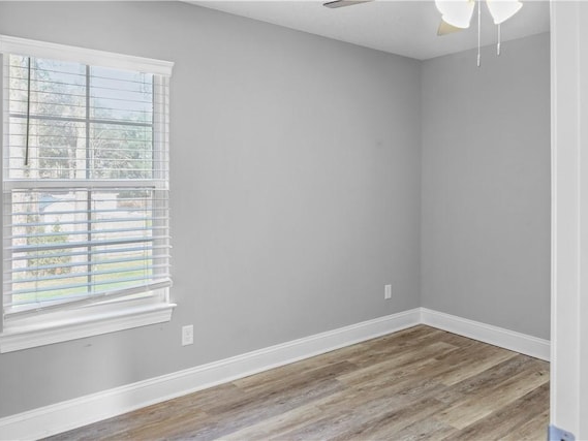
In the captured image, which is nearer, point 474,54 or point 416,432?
point 416,432

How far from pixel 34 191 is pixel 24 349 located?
0.83 meters

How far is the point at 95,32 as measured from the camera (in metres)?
2.52

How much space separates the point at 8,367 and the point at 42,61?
5.24 feet

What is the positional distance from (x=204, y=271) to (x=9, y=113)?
1416mm

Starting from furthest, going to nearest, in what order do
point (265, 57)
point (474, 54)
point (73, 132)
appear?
point (474, 54)
point (265, 57)
point (73, 132)

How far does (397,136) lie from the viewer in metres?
4.22

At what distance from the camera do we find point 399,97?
13.8 ft

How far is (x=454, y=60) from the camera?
162 inches

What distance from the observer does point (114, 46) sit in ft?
8.50

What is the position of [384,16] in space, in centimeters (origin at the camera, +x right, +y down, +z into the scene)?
(61, -138, 312)

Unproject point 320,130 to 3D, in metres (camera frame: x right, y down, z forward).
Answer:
(0.21, -0.70, 3.62)

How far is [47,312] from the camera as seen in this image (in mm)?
2441

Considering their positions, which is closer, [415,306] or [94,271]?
[94,271]

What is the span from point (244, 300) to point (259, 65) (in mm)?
1647

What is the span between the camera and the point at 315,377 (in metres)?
3.23

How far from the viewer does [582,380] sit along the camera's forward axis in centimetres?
56

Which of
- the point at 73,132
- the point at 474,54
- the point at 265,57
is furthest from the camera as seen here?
the point at 474,54

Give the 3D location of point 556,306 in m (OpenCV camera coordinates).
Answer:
(0.33, 0.11, 0.58)

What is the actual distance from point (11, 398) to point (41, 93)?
62.9 inches

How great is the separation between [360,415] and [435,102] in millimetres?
2892

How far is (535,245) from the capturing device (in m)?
3.68

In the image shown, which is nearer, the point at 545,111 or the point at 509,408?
the point at 509,408
